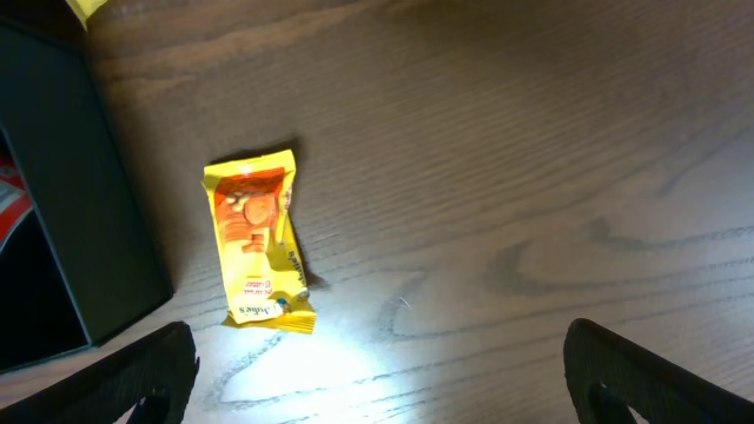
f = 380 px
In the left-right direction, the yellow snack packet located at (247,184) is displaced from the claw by 8.2 centimetres left.
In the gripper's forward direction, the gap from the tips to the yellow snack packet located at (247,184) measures 16.0 centimetres.
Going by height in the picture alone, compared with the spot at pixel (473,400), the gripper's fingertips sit higher.
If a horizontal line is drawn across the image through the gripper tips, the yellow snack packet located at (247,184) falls above it.
